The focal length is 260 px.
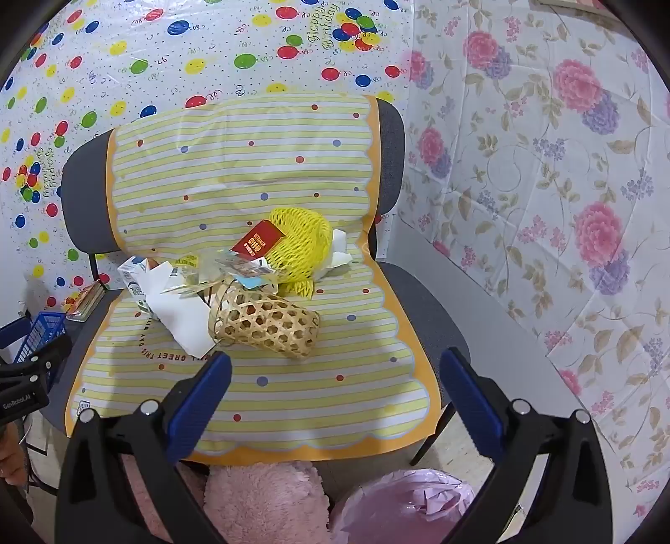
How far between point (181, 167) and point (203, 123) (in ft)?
0.31

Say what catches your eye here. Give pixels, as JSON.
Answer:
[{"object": "pink bag", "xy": [406, 506]}]

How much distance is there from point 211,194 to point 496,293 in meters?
0.65

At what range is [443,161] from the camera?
59.1cm

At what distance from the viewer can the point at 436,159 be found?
61.1cm

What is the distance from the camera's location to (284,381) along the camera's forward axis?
12.30 inches

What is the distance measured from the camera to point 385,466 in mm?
591

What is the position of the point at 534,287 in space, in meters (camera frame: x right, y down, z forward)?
(0.417, 0.010, 0.420)

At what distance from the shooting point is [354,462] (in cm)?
60.5

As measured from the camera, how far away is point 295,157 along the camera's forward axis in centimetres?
44.0

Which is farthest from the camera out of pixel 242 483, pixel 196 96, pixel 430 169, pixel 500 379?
pixel 430 169

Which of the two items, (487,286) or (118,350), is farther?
(487,286)

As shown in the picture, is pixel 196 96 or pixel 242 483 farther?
pixel 196 96

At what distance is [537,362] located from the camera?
0.42 meters

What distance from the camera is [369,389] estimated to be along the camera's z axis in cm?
31.0

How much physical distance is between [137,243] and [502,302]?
33.08 inches

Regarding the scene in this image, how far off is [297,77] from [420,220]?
1.785 feet

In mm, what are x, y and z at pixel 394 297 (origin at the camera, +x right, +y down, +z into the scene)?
(107, 26, 449)
